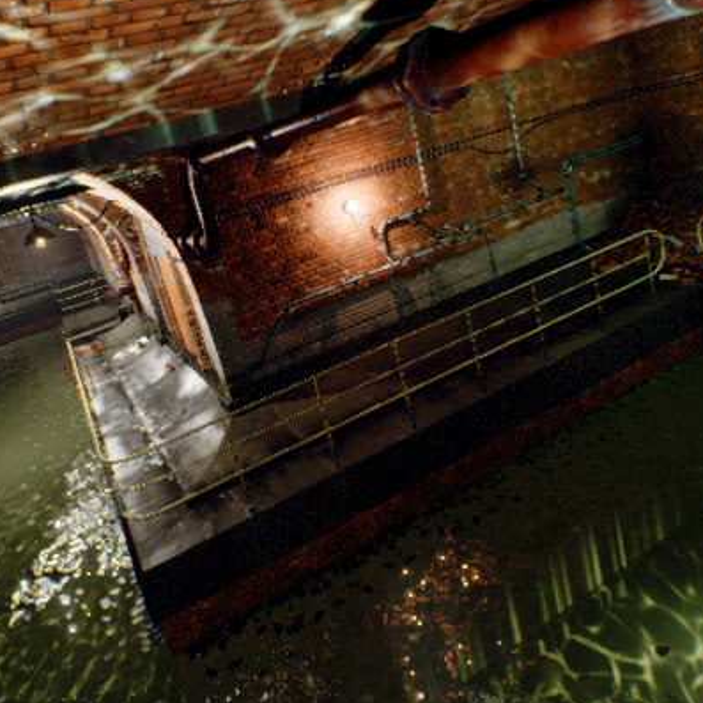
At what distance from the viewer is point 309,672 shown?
8103 millimetres

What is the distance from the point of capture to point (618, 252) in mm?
12185

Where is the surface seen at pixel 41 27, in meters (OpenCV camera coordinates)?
(-1.11, -1.16, 1.77)

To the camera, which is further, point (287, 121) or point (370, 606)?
point (370, 606)

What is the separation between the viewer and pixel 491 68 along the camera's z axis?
2.28 metres

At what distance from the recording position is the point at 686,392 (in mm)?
11143

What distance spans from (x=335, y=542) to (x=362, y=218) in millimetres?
5091

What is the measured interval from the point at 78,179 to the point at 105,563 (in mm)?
11457

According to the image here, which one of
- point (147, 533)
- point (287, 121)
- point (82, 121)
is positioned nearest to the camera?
point (82, 121)

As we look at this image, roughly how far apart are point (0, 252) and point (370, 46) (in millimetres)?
30684

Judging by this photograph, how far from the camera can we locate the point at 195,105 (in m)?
3.16

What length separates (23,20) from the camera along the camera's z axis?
1.68 meters

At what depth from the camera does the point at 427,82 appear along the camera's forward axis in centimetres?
256

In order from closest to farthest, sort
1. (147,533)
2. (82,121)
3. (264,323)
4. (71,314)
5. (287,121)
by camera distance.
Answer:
(82,121) < (287,121) < (147,533) < (264,323) < (71,314)

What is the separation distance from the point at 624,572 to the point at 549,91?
8.86m

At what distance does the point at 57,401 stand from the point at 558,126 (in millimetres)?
26033

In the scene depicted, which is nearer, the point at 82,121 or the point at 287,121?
the point at 82,121

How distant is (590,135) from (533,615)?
9.05 metres

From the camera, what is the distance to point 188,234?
25.4 feet

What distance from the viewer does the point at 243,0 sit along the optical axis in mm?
2174

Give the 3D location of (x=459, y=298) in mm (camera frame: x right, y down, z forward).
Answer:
(1941, -1063, 10942)

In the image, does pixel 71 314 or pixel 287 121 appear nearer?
pixel 287 121

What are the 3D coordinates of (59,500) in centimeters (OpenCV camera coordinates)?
(-1009, 504, 1896)
